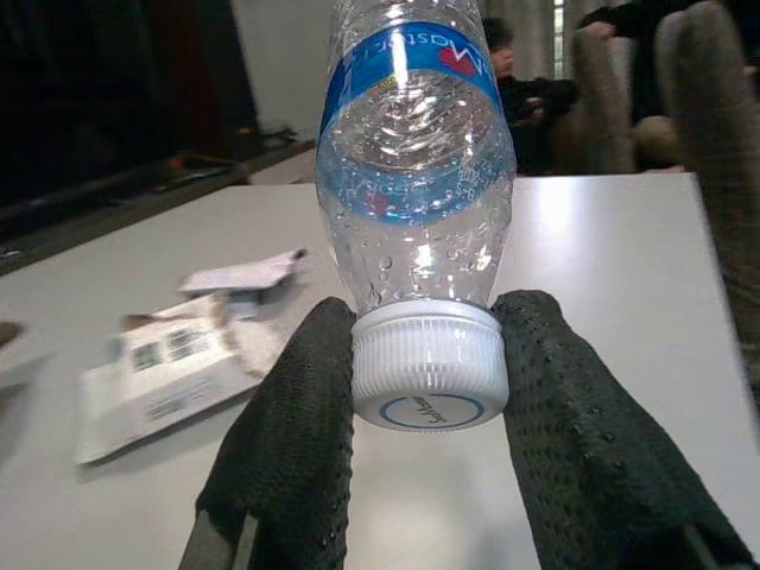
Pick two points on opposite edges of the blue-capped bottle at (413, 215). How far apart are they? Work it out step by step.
Physical span ≈ 4.5 cm
Endpoints: (324, 215), (510, 215)
Apparent span = 510 − 324 = 186 px
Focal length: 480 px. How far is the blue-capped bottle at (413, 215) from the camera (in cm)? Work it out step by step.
Depth = focal length × physical span ÷ apparent span = 480 × 4.5 ÷ 186 = 11.6 cm
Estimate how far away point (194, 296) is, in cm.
38.4
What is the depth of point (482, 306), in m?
0.091
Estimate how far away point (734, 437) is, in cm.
21.9
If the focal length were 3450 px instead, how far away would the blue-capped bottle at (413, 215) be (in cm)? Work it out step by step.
Depth = focal length × physical span ÷ apparent span = 3450 × 4.5 ÷ 186 = 83.5 cm
